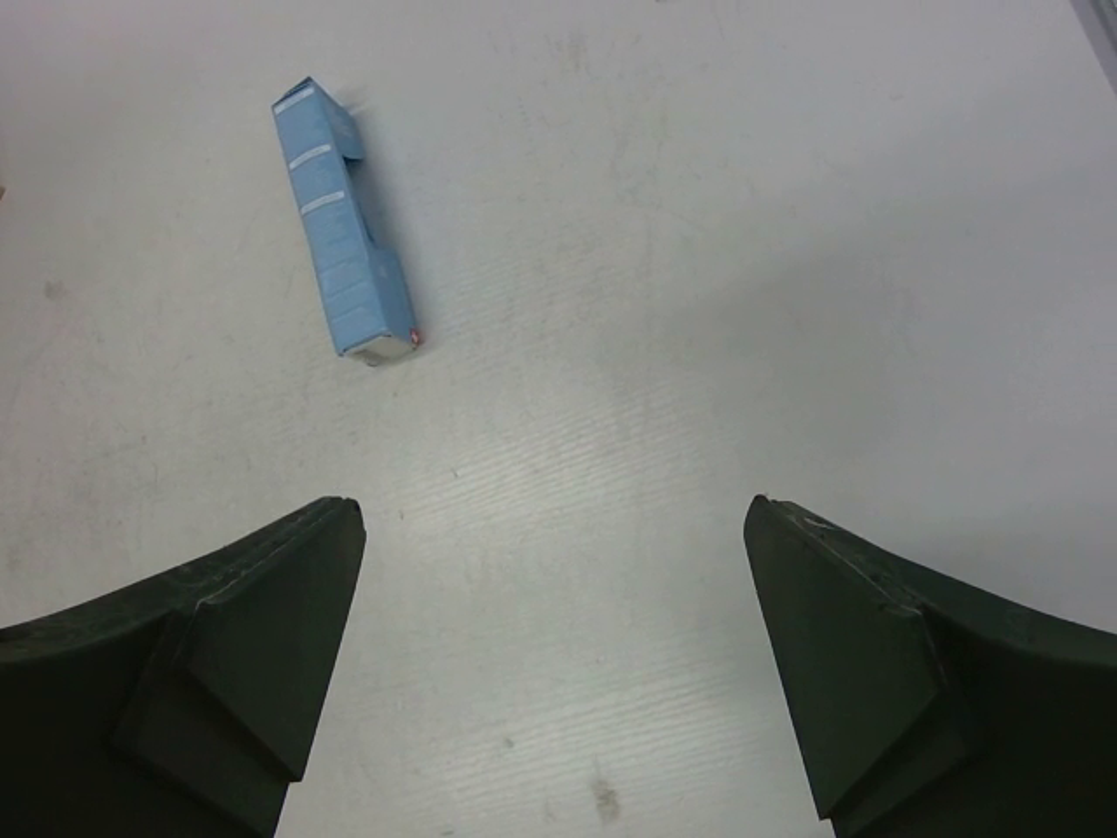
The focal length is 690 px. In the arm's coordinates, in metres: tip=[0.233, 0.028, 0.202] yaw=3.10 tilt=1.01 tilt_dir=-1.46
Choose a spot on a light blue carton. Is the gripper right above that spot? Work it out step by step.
Light blue carton: pixel (362, 287)
Going straight down, the gripper lands at: (644, 504)
Gap right in the image ≈ -0.144 m
Gap up in the image ≈ 0.112 m
Image right, in the arm's axes = (cos(yaw), sin(yaw)) = (cos(3.10), sin(3.10)) = (-0.999, 0.042)
Image up, in the arm's axes = (-sin(yaw), cos(yaw)) = (-0.042, -0.999)
Move = gap right · image right + gap up · image up = -0.144 · (-0.999, 0.042) + 0.112 · (-0.042, -0.999) = (0.139, -0.118) m
Target = tip + move = (0.233, 0.028) + (0.139, -0.118) = (0.372, -0.090) m
Length of the move = √(0.139² + (-0.118)²) = 0.182 m
Lined up (within 0.02 m)? 0.182 ≥ 0.02, so no
